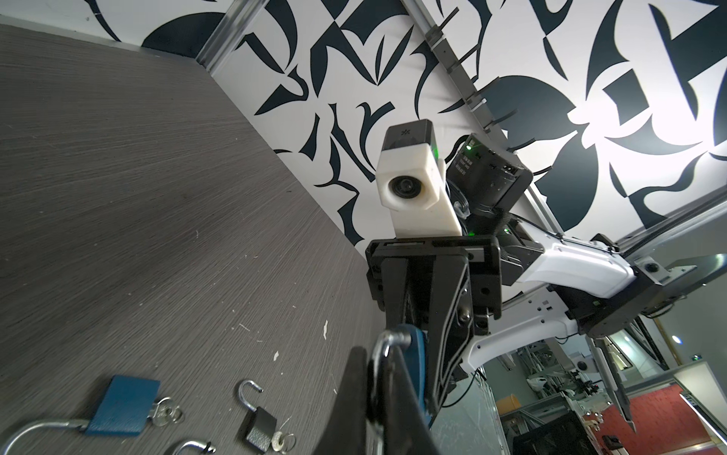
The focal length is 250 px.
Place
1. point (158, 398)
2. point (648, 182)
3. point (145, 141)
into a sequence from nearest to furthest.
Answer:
point (158, 398)
point (145, 141)
point (648, 182)

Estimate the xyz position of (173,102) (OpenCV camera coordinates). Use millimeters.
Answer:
(-357, -192, 454)

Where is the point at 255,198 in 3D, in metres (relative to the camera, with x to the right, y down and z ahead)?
(-0.226, -0.034, 0.488)

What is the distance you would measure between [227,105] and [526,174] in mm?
623

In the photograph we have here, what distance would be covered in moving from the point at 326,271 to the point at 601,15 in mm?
755

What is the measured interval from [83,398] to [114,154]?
25.9 cm

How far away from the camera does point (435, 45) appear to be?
1.825 feet

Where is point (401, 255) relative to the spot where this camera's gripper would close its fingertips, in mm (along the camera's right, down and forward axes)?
(22, -25, 90)

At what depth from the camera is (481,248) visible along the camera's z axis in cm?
18.0

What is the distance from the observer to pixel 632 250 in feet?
2.131

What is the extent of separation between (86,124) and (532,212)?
86.4 centimetres

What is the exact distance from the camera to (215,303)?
0.320m

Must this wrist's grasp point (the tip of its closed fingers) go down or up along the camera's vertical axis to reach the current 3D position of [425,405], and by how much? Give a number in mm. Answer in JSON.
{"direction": "down", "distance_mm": 35}

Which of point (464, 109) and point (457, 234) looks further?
point (464, 109)

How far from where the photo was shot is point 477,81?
1.935 feet

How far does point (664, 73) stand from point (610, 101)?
103 millimetres

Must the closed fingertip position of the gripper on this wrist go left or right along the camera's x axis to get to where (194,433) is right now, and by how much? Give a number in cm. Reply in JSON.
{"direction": "left", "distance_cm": 16.8}

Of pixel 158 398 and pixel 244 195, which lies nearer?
pixel 158 398

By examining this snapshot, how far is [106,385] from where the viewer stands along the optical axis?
21.4 centimetres

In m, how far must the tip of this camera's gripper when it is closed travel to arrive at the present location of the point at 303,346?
0.342

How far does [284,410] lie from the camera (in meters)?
0.317

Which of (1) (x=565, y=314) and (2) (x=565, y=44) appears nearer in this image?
(1) (x=565, y=314)

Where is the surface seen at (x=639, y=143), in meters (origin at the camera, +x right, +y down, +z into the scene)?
(0.623, -0.161, 0.591)

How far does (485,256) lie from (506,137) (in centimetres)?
54.6

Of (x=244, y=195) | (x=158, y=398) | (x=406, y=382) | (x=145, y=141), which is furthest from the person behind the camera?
(x=244, y=195)

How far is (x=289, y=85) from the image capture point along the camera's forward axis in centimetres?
64.5

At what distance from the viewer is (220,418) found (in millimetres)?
262
